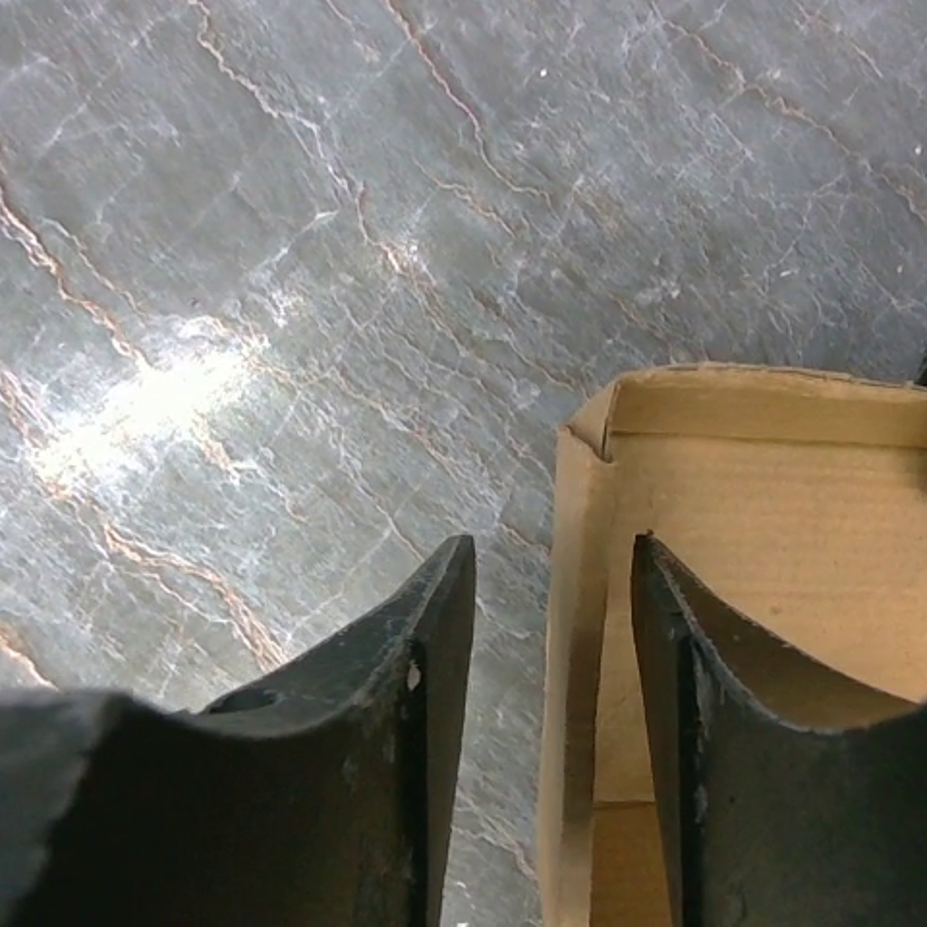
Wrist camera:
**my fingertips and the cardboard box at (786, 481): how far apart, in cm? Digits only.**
5.7

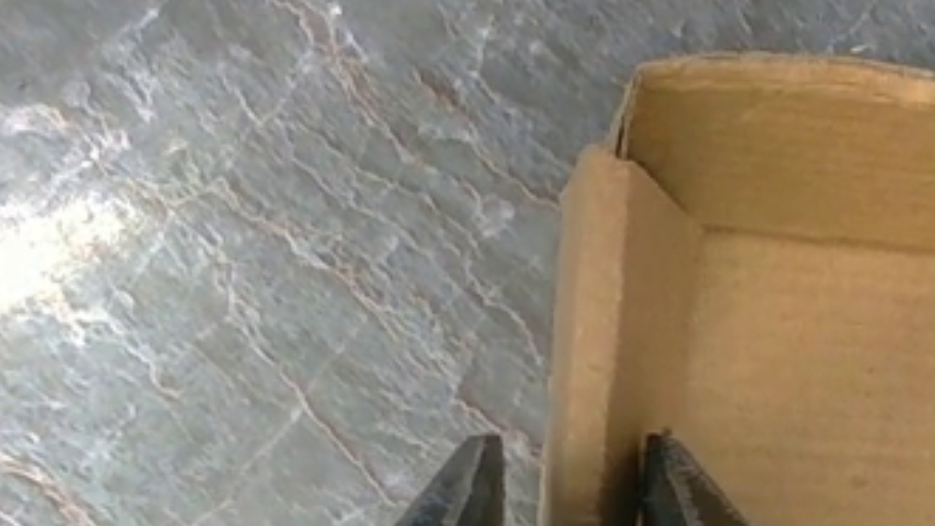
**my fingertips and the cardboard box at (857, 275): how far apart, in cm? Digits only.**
6.3

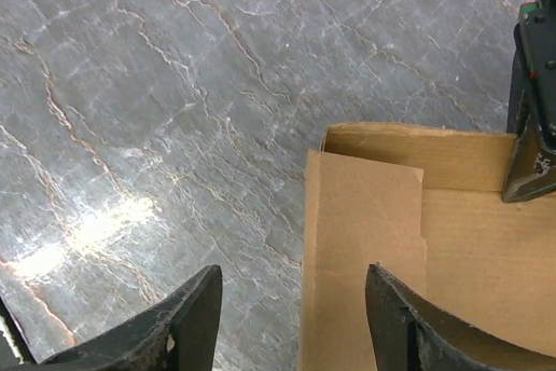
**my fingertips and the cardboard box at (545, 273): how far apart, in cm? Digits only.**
14.6

